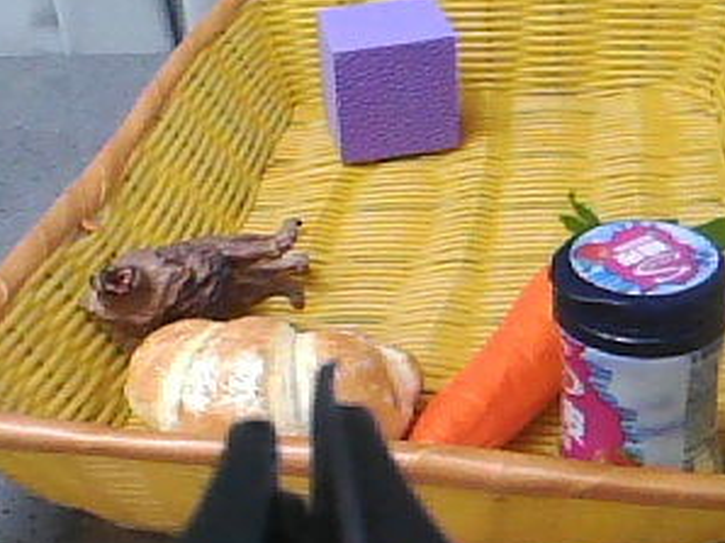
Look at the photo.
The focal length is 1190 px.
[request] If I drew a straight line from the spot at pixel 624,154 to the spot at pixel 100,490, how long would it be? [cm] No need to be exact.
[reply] Roughly 32 cm in a straight line.
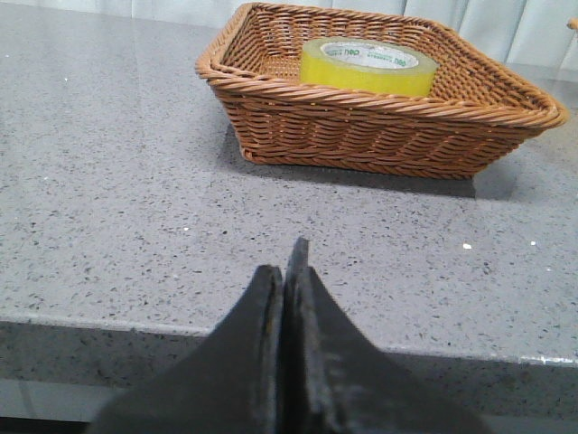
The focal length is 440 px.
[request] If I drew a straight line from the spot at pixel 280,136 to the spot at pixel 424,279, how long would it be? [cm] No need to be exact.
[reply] Roughly 13 cm in a straight line.
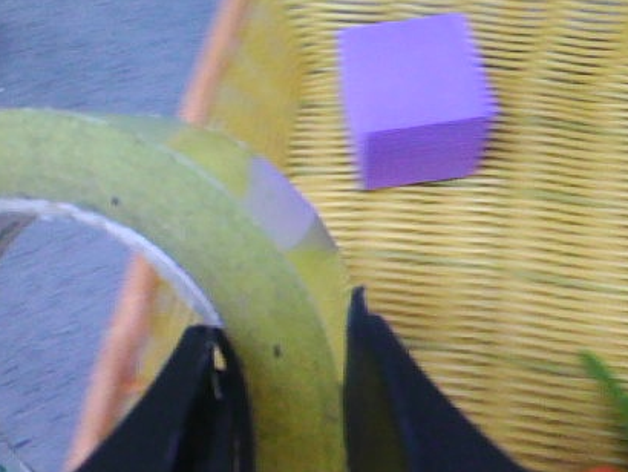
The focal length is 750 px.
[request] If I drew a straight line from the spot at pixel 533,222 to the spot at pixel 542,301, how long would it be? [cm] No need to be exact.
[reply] Roughly 4 cm in a straight line.
